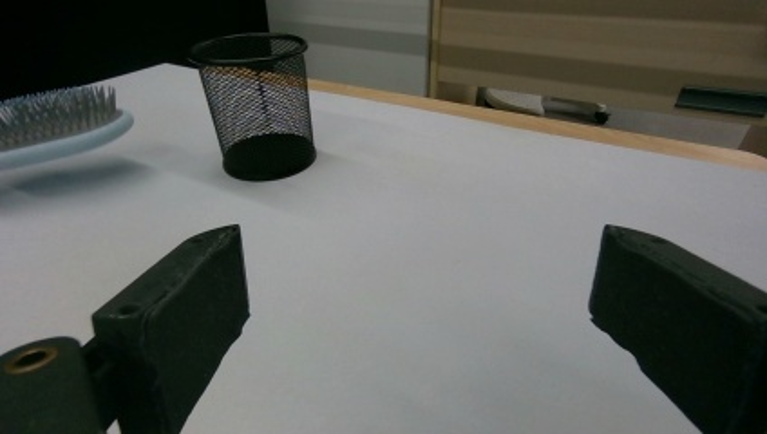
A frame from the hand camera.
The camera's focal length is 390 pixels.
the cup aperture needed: 7.6 cm
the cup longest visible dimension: 12.5 cm
